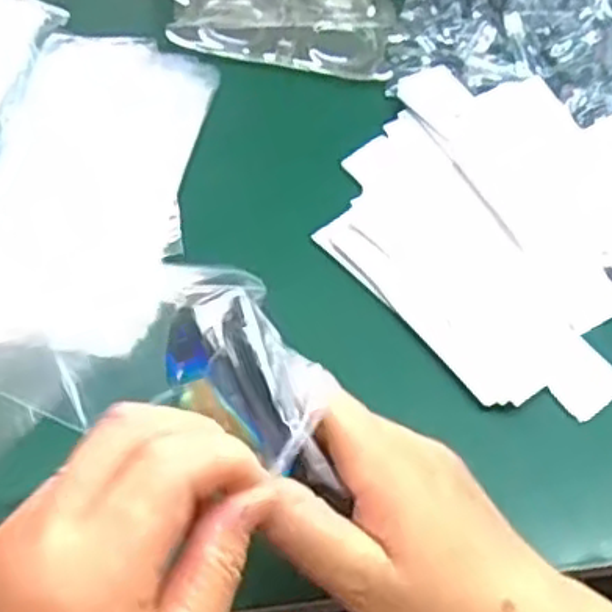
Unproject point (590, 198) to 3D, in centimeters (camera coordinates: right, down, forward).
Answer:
(17.1, -6.5, 53.0)

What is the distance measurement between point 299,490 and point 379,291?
204 millimetres

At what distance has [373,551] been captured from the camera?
1.002 ft

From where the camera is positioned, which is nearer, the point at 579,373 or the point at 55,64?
the point at 579,373

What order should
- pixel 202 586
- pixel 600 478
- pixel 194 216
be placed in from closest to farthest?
pixel 202 586 → pixel 600 478 → pixel 194 216

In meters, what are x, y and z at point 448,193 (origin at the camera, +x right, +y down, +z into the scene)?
(0.086, -0.068, 0.533)

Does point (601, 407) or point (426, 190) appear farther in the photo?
point (426, 190)

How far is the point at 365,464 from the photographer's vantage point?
1.041 feet

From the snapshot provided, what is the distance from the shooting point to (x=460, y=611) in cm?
30.1

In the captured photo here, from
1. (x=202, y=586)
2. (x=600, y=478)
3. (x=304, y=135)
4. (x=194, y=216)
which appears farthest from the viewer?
(x=304, y=135)

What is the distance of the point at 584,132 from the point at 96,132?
30.8 centimetres

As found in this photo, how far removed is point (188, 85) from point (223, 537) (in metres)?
0.381

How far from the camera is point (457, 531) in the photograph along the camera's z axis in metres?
0.311

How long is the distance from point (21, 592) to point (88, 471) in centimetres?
3.8

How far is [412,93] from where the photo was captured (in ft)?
1.923

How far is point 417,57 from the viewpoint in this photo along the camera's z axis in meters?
0.607

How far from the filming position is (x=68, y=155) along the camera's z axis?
1.723ft

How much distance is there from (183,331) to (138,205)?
0.220m

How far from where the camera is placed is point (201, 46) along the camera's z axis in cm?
60.9

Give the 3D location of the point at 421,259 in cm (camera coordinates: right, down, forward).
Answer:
(6.7, -2.7, 50.6)

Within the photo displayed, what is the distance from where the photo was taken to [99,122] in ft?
1.794

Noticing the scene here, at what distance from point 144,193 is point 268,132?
95mm
